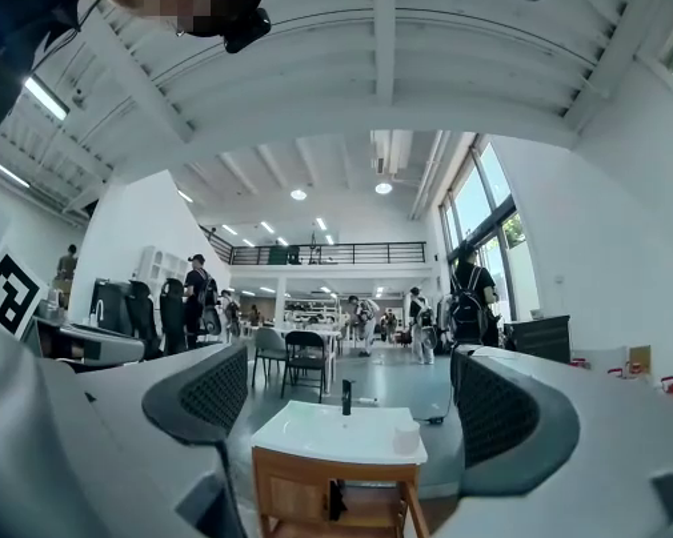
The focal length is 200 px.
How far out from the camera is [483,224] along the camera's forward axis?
133.26 inches

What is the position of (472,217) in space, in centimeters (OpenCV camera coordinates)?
(311.9, -112.9, 395.3)

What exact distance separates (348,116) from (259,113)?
77.3 cm

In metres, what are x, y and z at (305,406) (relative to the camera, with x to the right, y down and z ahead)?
(-0.158, 0.698, 0.924)

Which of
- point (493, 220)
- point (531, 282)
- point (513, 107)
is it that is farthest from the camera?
point (493, 220)

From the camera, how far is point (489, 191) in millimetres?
3100

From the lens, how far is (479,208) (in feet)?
11.888

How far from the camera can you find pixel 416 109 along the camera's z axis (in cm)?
112.4

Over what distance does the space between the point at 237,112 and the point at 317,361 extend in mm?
2699

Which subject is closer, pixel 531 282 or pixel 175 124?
pixel 175 124

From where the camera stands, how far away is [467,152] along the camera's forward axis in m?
3.636

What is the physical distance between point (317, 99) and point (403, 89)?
2.234ft

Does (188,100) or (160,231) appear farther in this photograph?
(160,231)

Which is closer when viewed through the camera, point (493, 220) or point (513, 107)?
point (513, 107)

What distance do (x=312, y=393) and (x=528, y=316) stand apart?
3242 millimetres

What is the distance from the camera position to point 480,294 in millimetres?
1464

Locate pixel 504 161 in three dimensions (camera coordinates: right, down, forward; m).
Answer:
(2.481, -1.535, 2.162)

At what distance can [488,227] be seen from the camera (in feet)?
10.498

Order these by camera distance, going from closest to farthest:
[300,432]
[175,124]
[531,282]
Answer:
1. [300,432]
2. [175,124]
3. [531,282]

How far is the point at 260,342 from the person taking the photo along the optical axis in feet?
7.813

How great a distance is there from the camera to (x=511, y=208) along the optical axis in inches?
98.04

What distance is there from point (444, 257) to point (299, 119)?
5369 mm

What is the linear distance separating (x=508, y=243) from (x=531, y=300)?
1081 millimetres
